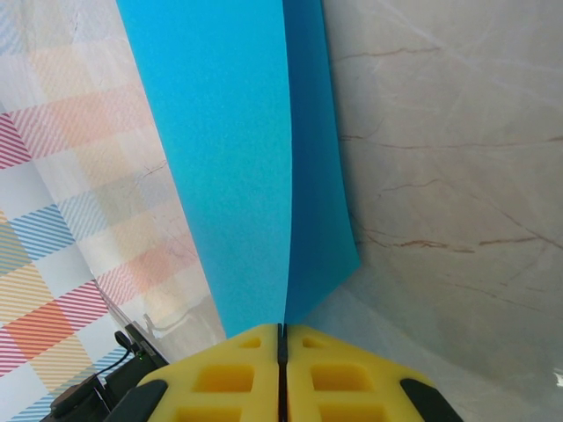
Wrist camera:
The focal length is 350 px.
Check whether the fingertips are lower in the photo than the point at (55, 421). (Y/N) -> N.
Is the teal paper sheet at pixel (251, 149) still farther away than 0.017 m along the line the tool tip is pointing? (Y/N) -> Y.
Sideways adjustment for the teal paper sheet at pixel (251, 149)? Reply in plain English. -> Around 0.009 m to the left.
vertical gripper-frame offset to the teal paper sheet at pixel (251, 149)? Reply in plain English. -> Around 0.044 m up, I think.
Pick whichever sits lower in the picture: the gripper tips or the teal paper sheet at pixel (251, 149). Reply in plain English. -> In the picture, the gripper tips appear lower than the teal paper sheet at pixel (251, 149).
